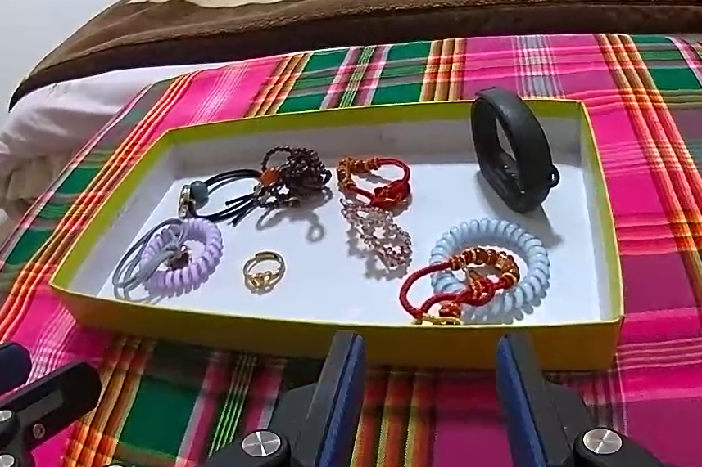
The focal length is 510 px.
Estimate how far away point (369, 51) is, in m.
0.43
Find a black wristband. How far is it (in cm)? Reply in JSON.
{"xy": [523, 176], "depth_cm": 22.7}
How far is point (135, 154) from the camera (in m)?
0.37
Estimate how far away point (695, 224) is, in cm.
22.9
